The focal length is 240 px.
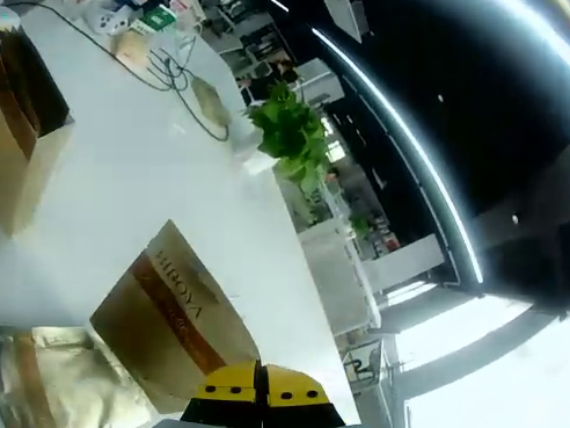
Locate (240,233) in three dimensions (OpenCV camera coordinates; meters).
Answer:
(-0.110, 0.048, 0.602)

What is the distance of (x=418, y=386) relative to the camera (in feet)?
4.94

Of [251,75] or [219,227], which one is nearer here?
[219,227]

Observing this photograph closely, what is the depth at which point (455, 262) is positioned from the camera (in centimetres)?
389.8

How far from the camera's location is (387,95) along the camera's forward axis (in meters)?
3.58

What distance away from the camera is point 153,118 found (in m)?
0.47

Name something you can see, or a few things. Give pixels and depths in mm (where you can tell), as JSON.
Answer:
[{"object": "plant", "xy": [290, 133], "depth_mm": 716}, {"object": "mask", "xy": [174, 318]}, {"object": "cable", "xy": [168, 70]}]

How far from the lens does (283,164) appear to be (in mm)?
770

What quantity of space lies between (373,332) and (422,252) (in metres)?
3.06

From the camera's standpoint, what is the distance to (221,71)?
126.8cm

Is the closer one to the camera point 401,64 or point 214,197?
point 214,197

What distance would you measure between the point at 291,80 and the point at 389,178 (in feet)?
10.28

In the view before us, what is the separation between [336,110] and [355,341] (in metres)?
4.99

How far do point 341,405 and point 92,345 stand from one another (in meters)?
0.83

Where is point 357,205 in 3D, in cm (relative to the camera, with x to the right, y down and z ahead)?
(173.1, -21.9, 574.6)

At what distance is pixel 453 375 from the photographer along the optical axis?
140.9 centimetres

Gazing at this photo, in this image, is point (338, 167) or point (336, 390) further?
point (338, 167)

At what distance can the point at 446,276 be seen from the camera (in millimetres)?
4414
